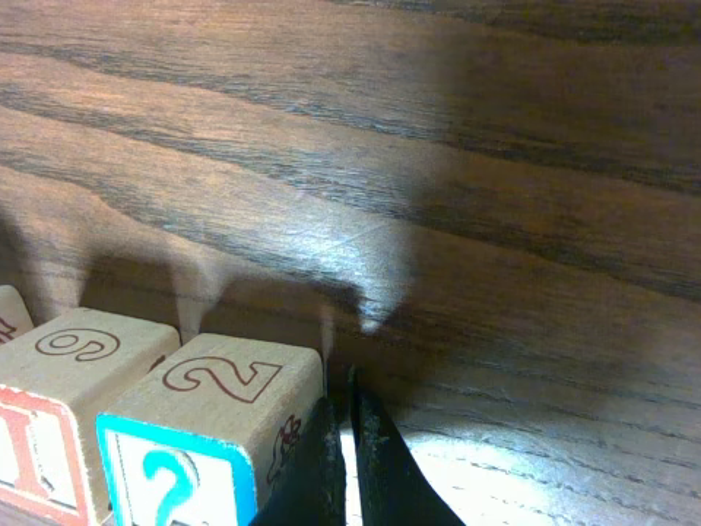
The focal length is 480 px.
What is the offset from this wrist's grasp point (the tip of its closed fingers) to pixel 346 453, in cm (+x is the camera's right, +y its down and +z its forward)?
(0.2, 0.6, 0.5)

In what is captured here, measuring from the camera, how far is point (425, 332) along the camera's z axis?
0.287ft

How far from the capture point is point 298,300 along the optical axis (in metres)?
0.09

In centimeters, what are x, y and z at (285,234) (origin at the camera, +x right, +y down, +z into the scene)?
(-1.2, -0.5, 9.0)

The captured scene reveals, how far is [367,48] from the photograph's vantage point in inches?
2.97

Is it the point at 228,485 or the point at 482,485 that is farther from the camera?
the point at 482,485

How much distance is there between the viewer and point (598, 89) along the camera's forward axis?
0.07 metres

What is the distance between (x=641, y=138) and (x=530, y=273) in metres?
0.03

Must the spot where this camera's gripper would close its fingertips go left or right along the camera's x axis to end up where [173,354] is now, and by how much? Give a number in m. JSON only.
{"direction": "left", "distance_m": 0.032}

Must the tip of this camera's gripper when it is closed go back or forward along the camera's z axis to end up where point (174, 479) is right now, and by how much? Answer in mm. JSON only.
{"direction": "back", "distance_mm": 19}

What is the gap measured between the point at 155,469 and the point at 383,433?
0.04m

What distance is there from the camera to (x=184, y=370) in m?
0.09

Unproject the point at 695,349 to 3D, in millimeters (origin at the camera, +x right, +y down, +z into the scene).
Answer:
(54, 14, 75)

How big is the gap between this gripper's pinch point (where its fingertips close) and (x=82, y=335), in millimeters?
57

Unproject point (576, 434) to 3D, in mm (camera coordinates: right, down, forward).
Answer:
(40, 31, 85)

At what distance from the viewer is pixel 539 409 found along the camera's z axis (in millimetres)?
86

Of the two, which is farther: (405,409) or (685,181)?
(405,409)

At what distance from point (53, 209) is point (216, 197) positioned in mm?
44

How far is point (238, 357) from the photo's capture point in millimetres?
92

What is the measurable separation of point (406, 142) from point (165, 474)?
67mm

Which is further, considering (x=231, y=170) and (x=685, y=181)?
(x=231, y=170)

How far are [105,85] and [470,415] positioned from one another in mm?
95

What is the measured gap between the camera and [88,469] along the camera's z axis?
8.3cm

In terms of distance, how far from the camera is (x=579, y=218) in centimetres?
7.4

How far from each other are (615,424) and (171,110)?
98 millimetres
